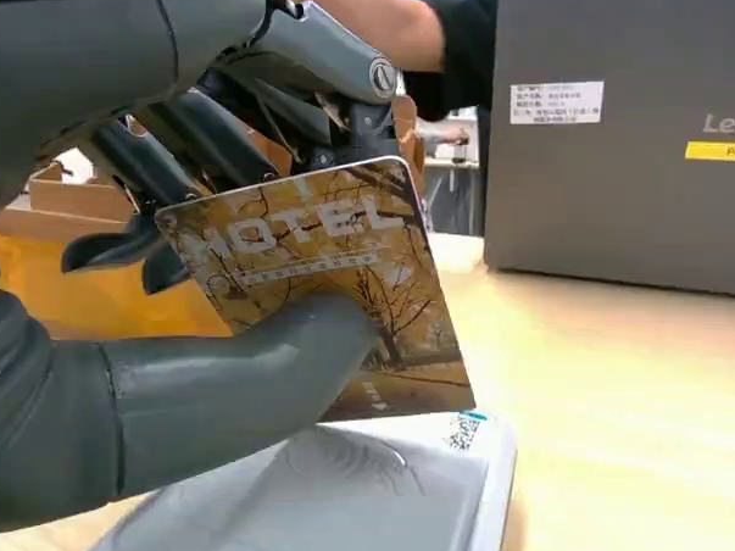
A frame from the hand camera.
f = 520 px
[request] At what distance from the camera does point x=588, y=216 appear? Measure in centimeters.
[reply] about 41.3 centimeters
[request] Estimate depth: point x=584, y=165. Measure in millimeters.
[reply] about 397 millimeters
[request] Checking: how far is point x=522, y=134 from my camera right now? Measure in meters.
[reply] about 0.403 meters
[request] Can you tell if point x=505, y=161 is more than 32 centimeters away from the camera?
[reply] yep
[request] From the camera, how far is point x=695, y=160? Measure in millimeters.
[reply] about 369 millimeters
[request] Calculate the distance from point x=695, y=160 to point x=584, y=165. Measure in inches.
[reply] about 2.9 inches
